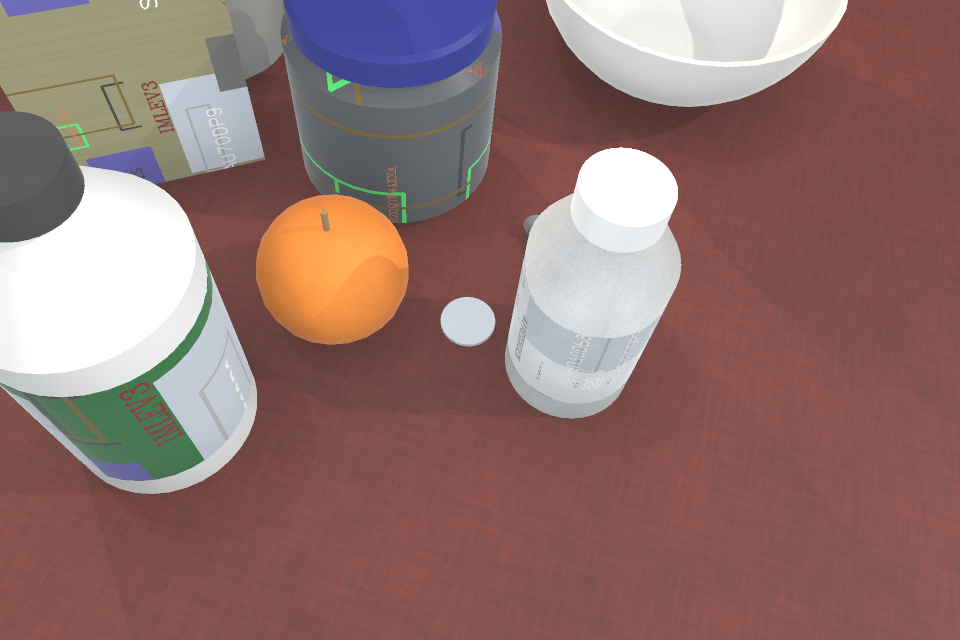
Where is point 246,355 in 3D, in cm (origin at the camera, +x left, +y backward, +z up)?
(9.6, -32.6, -1.5)

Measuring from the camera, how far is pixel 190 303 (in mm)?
228

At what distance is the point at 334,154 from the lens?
32.6 cm

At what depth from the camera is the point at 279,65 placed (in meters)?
0.409

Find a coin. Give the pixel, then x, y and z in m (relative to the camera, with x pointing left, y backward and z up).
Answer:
(467,321), at (0.005, -0.338, -0.001)

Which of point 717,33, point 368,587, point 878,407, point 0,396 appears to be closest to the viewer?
point 368,587

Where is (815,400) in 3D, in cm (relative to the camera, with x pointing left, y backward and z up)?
(-14.0, -33.3, -3.4)

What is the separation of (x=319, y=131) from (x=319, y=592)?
17.7cm

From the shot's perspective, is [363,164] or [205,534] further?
[363,164]

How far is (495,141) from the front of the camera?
1.289 ft

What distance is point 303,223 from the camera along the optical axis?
295 mm

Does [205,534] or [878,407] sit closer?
[205,534]

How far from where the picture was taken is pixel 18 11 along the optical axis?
0.275m

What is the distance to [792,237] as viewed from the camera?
37.5 centimetres

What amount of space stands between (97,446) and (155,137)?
15.0 cm

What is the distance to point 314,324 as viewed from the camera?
0.297m

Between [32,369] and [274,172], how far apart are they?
0.187 metres

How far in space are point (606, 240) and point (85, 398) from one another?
0.155 meters
